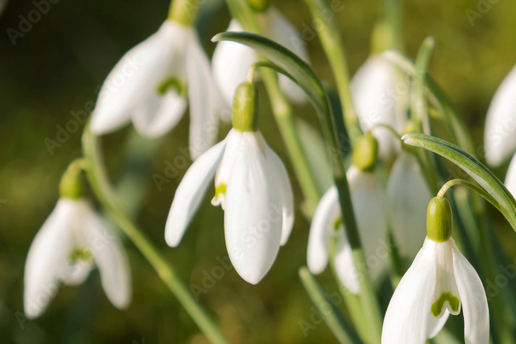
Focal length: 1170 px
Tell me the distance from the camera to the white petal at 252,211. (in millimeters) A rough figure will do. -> 175
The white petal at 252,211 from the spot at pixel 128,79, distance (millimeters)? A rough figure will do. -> 43
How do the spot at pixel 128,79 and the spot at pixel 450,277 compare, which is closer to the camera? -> spot at pixel 450,277
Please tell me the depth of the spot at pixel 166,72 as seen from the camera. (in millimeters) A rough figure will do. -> 204
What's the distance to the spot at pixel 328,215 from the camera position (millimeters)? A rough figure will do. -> 198
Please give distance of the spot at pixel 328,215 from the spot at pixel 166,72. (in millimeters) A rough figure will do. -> 39
